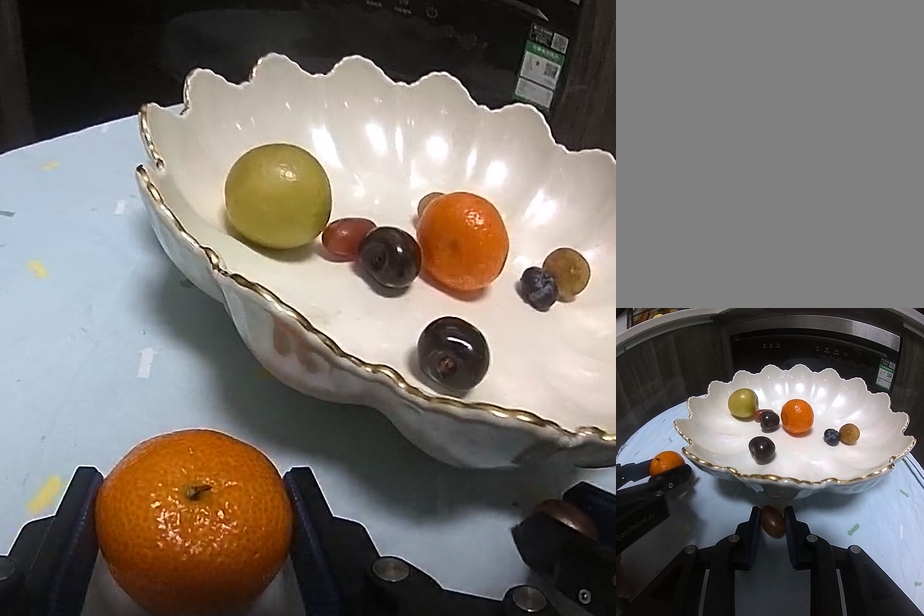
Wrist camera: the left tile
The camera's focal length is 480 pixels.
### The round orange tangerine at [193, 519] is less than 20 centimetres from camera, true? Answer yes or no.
yes

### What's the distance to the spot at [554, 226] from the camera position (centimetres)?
approximately 27.8 centimetres

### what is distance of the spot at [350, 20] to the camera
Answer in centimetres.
approximately 40.9 centimetres

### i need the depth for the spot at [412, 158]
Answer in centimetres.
approximately 30.1 centimetres

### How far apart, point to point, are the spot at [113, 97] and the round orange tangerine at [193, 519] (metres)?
approximately 0.531 metres

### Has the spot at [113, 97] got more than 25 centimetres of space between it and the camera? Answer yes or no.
yes

